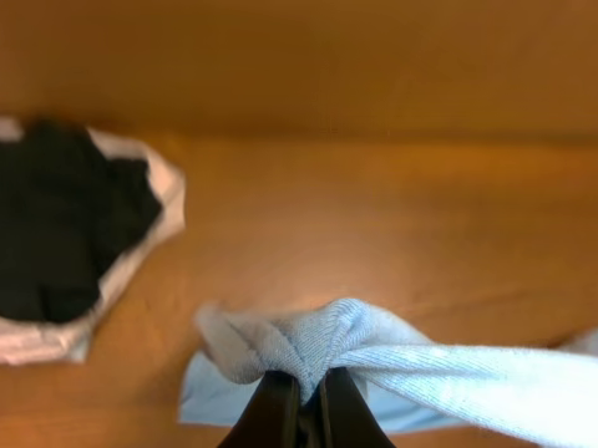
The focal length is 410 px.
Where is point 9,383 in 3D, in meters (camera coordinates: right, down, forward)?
(-0.326, 0.180, 0.461)

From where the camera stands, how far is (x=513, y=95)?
559 mm

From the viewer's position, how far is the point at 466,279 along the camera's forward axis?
579 millimetres

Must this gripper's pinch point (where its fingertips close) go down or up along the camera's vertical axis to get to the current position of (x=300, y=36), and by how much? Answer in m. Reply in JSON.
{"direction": "up", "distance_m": 0.234}

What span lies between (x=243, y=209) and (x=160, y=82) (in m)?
0.19

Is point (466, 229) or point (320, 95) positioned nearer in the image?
point (320, 95)

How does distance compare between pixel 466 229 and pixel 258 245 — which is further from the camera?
pixel 466 229

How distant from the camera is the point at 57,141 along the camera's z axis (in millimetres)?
431

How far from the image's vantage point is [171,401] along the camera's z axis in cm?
47.5

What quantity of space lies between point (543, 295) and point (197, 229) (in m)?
0.51

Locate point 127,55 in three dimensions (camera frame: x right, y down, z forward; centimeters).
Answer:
(-18.6, -18.4, 44.5)

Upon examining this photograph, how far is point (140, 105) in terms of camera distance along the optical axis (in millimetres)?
533

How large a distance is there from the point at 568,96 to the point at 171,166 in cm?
58.2

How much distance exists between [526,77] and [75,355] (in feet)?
2.14

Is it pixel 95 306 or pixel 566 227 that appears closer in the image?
pixel 95 306

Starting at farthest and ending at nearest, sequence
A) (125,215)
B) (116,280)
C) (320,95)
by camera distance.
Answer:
(320,95)
(116,280)
(125,215)

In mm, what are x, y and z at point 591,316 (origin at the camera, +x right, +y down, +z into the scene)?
(433, 138, 580)

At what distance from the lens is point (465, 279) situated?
579 millimetres

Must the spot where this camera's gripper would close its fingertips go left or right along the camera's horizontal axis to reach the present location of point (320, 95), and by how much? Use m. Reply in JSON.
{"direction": "right", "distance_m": 0.027}

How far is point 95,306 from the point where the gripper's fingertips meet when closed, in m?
0.36

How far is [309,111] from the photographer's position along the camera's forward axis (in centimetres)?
56.7

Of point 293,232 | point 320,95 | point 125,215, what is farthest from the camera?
point 293,232

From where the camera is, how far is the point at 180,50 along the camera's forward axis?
17.41 inches

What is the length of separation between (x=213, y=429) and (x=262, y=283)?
18.2 cm

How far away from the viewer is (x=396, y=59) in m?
0.47

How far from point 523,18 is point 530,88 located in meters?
0.15

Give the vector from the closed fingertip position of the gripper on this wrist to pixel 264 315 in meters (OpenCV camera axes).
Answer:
(-0.046, 0.085, 0.431)
